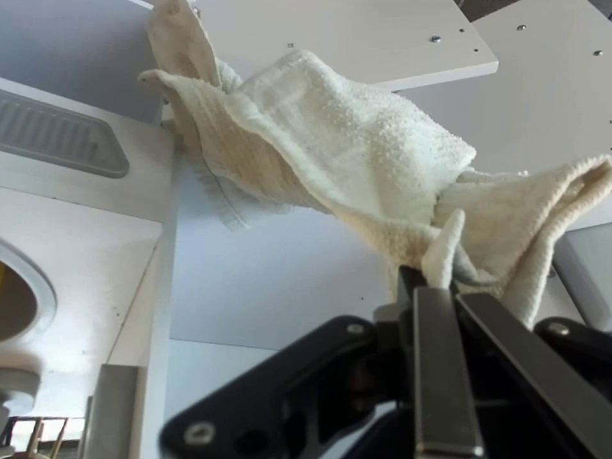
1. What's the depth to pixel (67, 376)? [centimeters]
About 40.3cm.
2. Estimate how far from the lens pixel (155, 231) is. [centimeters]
About 27.6cm.
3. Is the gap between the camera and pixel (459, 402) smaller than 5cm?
No.
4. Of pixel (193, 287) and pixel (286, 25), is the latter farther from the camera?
No.
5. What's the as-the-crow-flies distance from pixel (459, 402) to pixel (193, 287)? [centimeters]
About 40.3cm.
